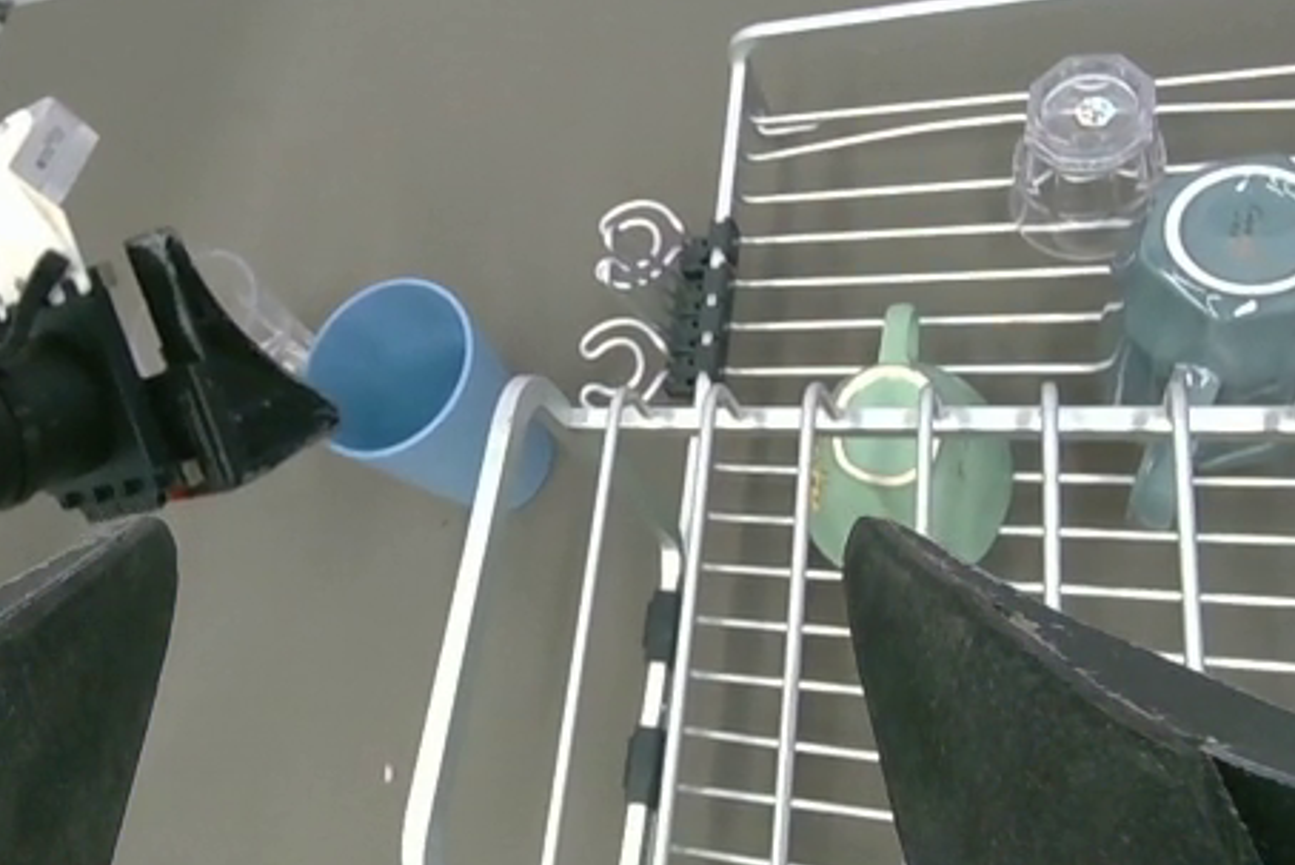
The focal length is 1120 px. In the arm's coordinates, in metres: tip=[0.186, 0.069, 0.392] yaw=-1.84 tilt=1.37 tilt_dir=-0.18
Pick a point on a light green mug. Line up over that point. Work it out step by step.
Light green mug: pixel (862, 469)
Where the gripper would land: (870, 827)
Gap right in the picture ≈ 0.026 m
Gap up in the picture ≈ 0.116 m
Picture right, in the arm's axes = (cos(yaw), sin(yaw)) = (cos(-1.84), sin(-1.84)) = (-0.266, -0.964)
Picture up, in the arm's axes = (-sin(yaw), cos(yaw)) = (0.964, -0.266)
Move = gap right * picture right + gap up * picture up = 0.026 * (-0.266, -0.964) + 0.116 * (0.964, -0.266) = (0.105, -0.056) m
Target = tip + move = (0.186, 0.069) + (0.105, -0.056) = (0.291, 0.013) m
Length of the move = sqrt(0.105^2 + (-0.056)^2) = 0.119 m
Lined up already (within 0.02 m)? 0.119 >= 0.02, so no
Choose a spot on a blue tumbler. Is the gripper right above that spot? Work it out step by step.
Blue tumbler: pixel (406, 363)
Where the gripper would land: (870, 827)
Gap right in the picture ≈ -0.186 m
Gap up in the picture ≈ 0.217 m
Picture right, in the arm's axes = (cos(yaw), sin(yaw)) = (cos(-1.84), sin(-1.84)) = (-0.266, -0.964)
Picture up, in the arm's axes = (-sin(yaw), cos(yaw)) = (0.964, -0.266)
Move = gap right * picture right + gap up * picture up = -0.186 * (-0.266, -0.964) + 0.217 * (0.964, -0.266) = (0.259, 0.122) m
Target = tip + move = (0.186, 0.069) + (0.259, 0.122) = (0.445, 0.191) m
Length of the move = sqrt(0.259^2 + 0.122^2) = 0.286 m
Lined up (within 0.02 m)? 0.286 >= 0.02, so no
